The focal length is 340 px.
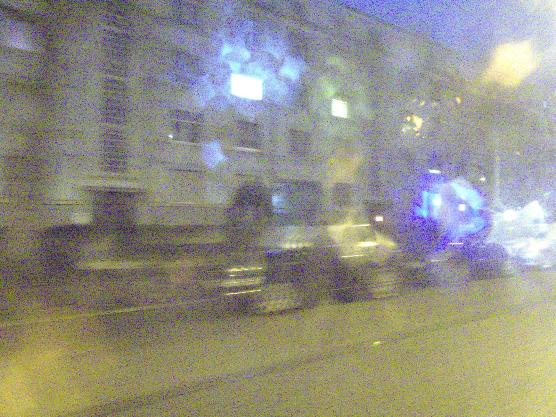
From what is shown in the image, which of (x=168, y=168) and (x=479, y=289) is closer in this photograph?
(x=479, y=289)

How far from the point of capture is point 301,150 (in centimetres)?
2196

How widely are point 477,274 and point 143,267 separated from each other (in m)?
9.03

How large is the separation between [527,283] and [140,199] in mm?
15620

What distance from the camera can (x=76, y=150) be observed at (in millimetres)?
15497

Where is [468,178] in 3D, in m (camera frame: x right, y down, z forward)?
(17.51, -2.63, 31.42)

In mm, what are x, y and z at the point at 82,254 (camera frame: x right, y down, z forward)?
(-5333, 1208, 9377)

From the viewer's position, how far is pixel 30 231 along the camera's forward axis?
797 centimetres

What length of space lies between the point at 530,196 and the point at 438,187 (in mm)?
16371

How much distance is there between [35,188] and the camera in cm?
799

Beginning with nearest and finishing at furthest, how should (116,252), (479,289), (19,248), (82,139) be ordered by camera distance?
(479,289), (19,248), (116,252), (82,139)

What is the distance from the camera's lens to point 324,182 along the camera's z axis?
22.8 metres

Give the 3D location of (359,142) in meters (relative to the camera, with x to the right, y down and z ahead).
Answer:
(5.79, -4.54, 24.39)

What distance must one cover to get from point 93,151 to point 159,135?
10.2 ft

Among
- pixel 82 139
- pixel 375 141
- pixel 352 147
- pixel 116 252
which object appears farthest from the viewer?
pixel 375 141

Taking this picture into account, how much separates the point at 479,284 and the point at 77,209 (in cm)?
1577

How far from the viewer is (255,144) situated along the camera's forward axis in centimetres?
2035

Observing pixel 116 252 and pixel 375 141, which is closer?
pixel 116 252

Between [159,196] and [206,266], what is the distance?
27.2 feet

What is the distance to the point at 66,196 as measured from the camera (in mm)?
15194

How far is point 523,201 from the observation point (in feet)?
120

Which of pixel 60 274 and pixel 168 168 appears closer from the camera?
pixel 60 274

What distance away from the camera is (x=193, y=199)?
18.3 m
